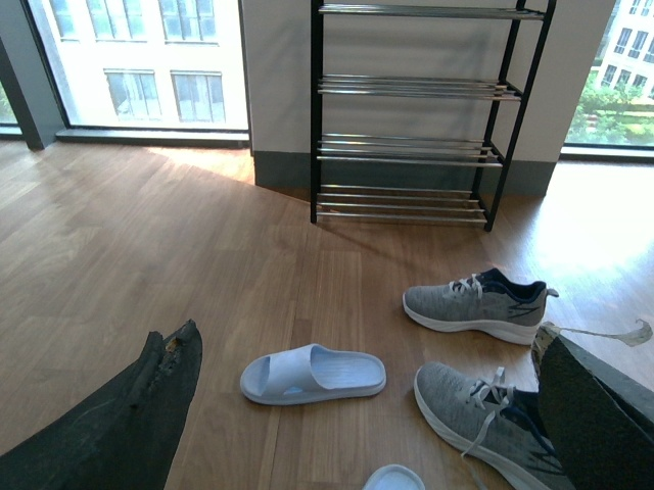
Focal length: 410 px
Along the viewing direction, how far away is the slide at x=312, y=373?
625mm
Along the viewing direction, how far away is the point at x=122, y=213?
1175mm
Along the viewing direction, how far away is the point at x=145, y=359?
80mm
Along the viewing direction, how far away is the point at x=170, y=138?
1606mm
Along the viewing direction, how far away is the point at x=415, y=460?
583mm
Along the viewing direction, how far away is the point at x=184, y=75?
1688mm
